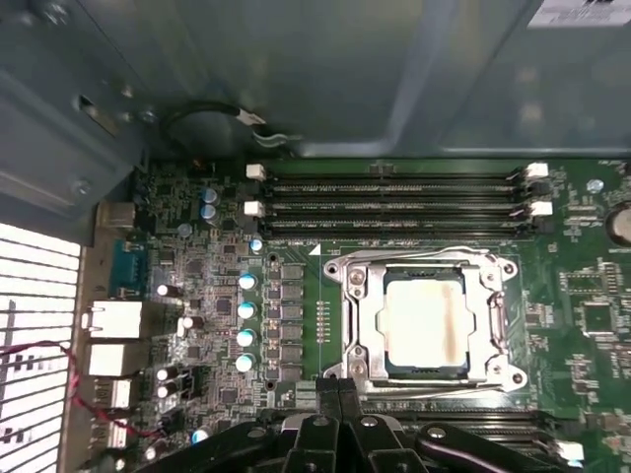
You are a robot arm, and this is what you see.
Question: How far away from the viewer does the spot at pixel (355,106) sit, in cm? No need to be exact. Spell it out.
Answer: Eighteen centimetres

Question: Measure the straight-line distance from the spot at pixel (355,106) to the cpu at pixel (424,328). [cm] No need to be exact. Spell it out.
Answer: Eleven centimetres

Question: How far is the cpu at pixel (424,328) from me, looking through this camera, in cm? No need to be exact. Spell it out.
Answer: Twenty centimetres

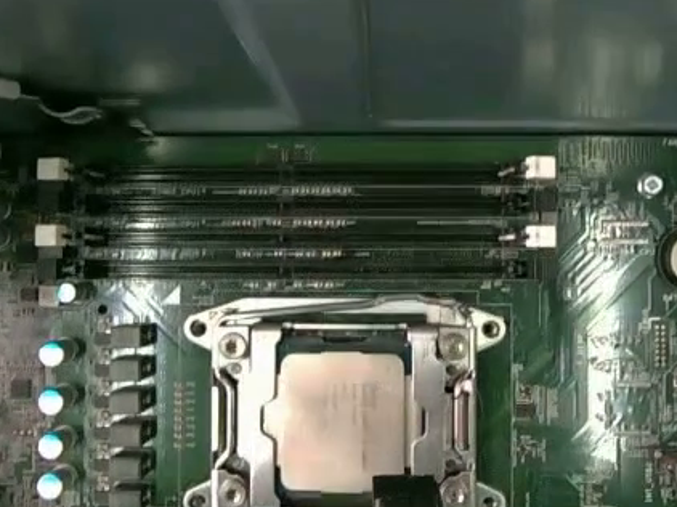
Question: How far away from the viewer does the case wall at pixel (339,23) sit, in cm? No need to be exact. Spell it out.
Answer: Twelve centimetres

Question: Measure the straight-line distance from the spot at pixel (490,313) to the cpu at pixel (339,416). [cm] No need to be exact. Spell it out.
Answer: Six centimetres

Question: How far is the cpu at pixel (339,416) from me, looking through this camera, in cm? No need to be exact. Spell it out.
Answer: Twenty centimetres

